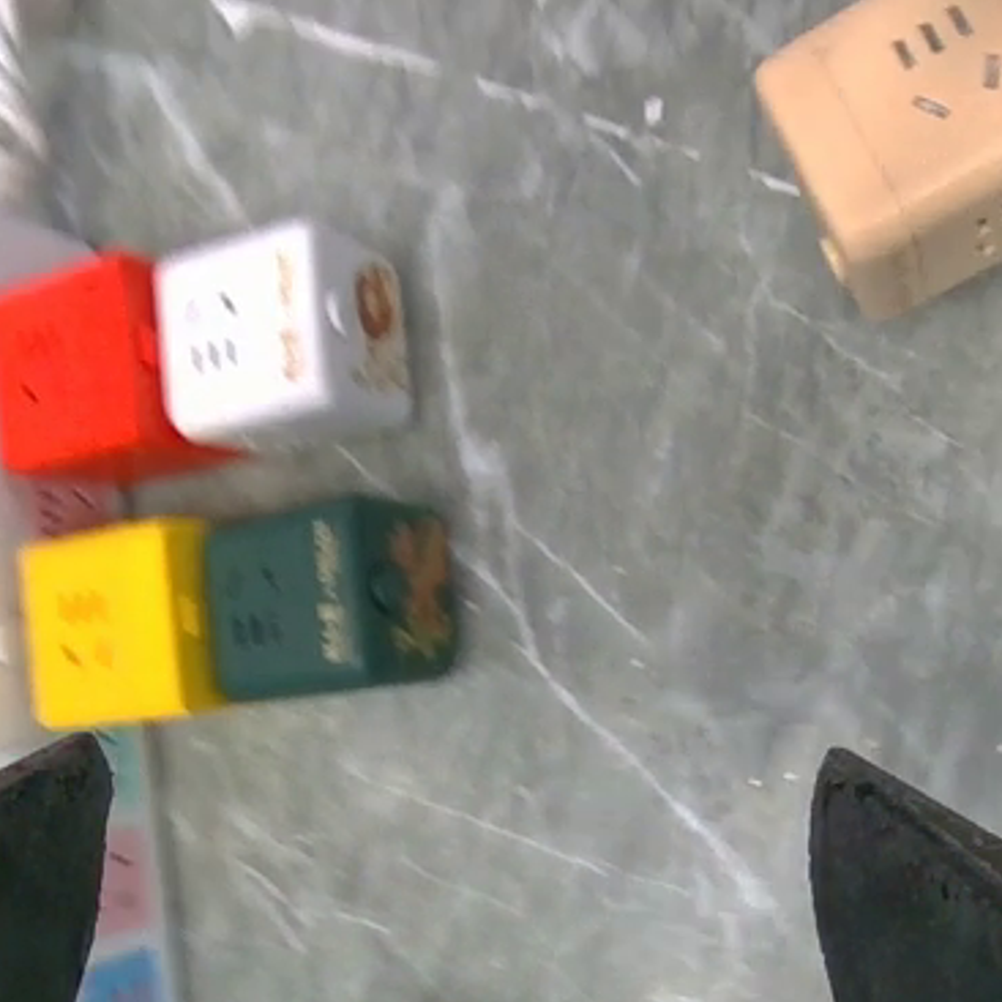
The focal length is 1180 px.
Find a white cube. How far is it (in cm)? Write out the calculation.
Position in the image: (282, 309)
Opposite edges: (162, 345), (401, 322)
Span in the image = √((401 − 162)² + (345 − 322)²) = 240 px
Actual span ≈ 7.4 cm
Distance from the camera = focal length × actual span / span in the image = 1180 × 7.4 / 240 = 36.4 cm
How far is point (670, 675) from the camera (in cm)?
36.3
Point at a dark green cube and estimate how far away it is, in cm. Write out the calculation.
Position in the image: (328, 574)
Opposite edges: (207, 609), (451, 582)
Span in the image = √((451 − 207)² + (609 − 582)²) = 245 px
Actual span ≈ 7.6 cm
Distance from the camera = focal length × actual span / span in the image = 1180 × 7.6 / 245 = 36.6 cm
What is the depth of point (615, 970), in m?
0.369
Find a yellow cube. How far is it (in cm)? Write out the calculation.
Position in the image: (113, 582)
Opposite edges: (110, 529), (131, 722)
Span in the image = √((131 − 110)² + (722 − 529)²) = 194 px
Actual span ≈ 5.9 cm
Distance from the camera = focal length × actual span / span in the image = 1180 × 5.9 / 194 = 35.9 cm
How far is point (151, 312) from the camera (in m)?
0.361
